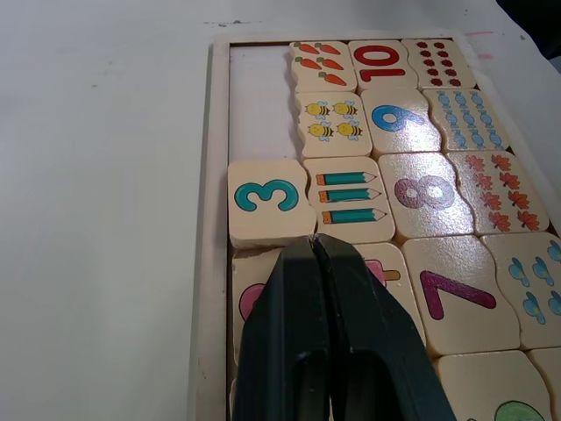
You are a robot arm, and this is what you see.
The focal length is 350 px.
(1) Is the camera closer to the spot at pixel column 238, row 20 than to the spot at pixel column 397, row 69?
Solution: nope
(2) What distance is the spot at pixel column 211, row 198 from the camera at (cm)? Number only.
Solution: 12.1
(3) Can you see whether the spot at pixel column 122, row 191 or the spot at pixel column 236, row 310 is farther from the camera?
Solution: spot at pixel column 122, row 191
(4) So is the spot at pixel column 379, row 215 further from the camera than 7 cm, would you say?
Solution: yep
(5) distance camera the spot at pixel column 130, row 353
I need it in cm. Number only.
Solution: 9.6
